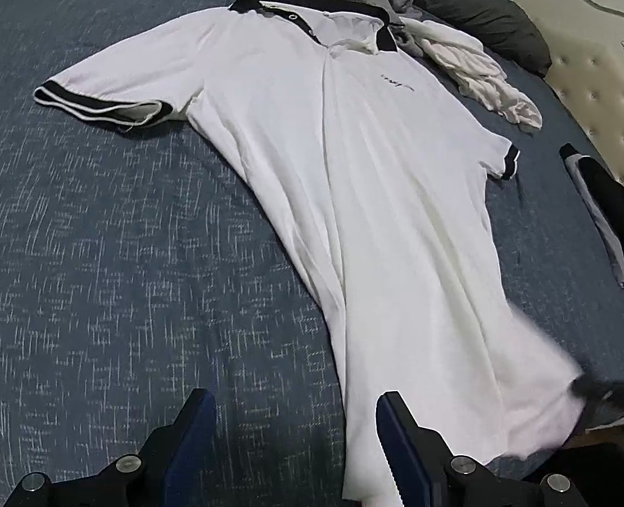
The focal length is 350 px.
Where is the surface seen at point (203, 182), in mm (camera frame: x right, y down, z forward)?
(-86, -59, 267)

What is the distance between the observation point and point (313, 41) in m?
0.428

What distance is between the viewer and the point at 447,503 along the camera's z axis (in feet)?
0.215

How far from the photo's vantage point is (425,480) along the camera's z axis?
7.3 cm

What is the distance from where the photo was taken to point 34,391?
140 mm

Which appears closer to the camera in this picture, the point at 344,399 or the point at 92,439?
the point at 92,439

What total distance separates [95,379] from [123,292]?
0.058m

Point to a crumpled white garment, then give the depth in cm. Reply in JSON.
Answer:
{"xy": [479, 72], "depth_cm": 55.9}

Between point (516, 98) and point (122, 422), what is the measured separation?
798 millimetres

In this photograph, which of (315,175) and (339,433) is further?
(315,175)

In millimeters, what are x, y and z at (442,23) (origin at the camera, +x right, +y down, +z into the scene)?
(389, -698, 813)

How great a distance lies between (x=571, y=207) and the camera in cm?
54.5

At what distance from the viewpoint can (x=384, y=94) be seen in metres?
0.431

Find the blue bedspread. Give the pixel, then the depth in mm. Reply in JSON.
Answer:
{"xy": [30, 257], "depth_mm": 177}

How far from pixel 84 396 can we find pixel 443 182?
1.266 ft

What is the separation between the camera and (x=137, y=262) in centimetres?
21.0

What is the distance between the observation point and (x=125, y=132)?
0.256 meters

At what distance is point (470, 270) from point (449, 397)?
0.391 ft
